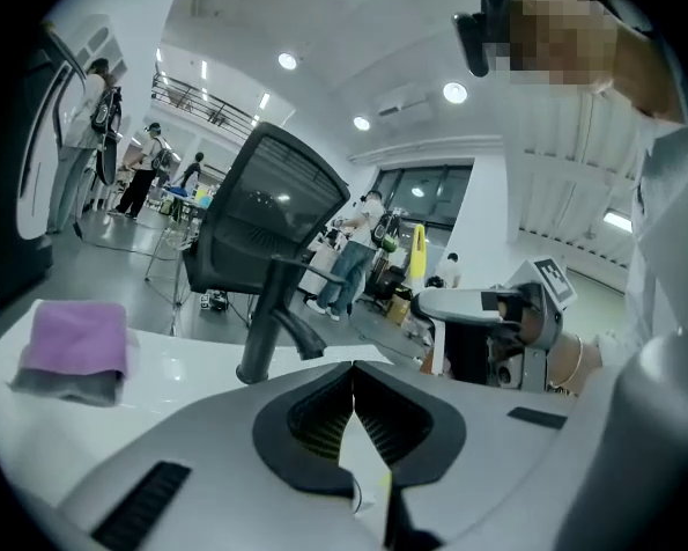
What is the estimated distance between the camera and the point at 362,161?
5744 millimetres

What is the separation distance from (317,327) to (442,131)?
5.472 metres

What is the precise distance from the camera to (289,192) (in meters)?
0.597

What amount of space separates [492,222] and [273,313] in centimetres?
407.0

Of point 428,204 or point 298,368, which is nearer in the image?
point 298,368

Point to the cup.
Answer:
[364, 461]

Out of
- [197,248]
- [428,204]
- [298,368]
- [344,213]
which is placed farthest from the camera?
[344,213]

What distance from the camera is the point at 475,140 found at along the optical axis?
2800mm

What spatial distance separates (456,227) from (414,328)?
2307 millimetres

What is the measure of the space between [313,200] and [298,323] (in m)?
0.627

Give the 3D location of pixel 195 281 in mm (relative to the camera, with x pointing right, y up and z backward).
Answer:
(-496, -20, -482)

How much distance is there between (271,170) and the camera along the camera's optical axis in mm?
505

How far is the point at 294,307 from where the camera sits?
6.198 feet

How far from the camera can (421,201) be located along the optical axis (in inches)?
171.55

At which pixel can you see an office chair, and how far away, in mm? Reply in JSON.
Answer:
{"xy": [271, 206], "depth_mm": 600}

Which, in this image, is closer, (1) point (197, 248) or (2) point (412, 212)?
(1) point (197, 248)

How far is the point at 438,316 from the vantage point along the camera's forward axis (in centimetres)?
14.1

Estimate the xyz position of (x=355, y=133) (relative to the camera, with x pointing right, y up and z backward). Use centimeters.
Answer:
(37.5, 479.5, -492.6)

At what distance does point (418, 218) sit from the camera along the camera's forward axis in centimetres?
431.5
